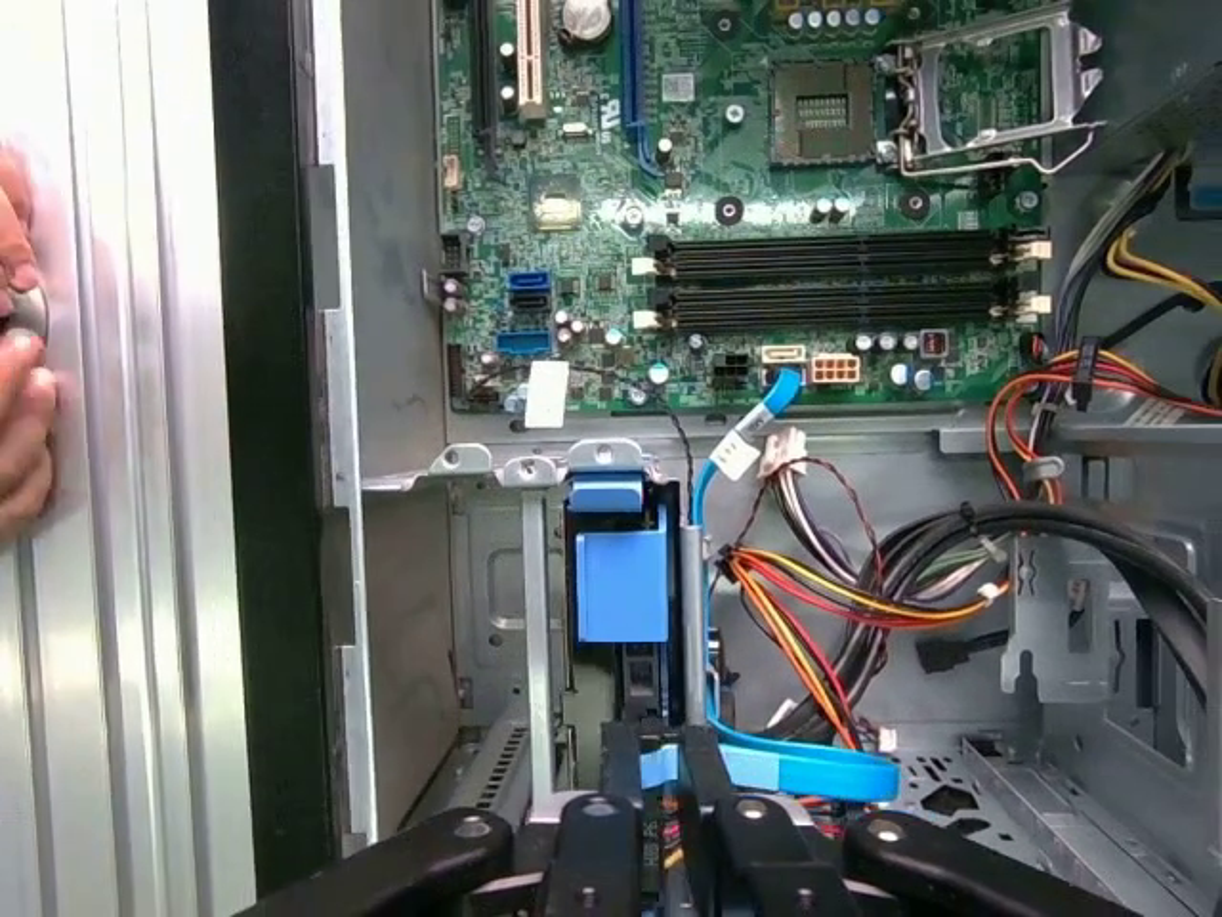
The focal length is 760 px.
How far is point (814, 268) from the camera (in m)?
0.306
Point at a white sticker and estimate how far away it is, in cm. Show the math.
Location: (548, 373)
Opposite edges: (543, 426), (550, 362)
Apparent size = √((550 − 543)² + (426 − 362)²) = 64 px
True size ≈ 2.3 cm
Distance from the camera = focal length × true size ÷ apparent size = 760 × 2.3 ÷ 64 = 27.3 cm
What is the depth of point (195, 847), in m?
0.359
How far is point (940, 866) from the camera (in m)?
0.097
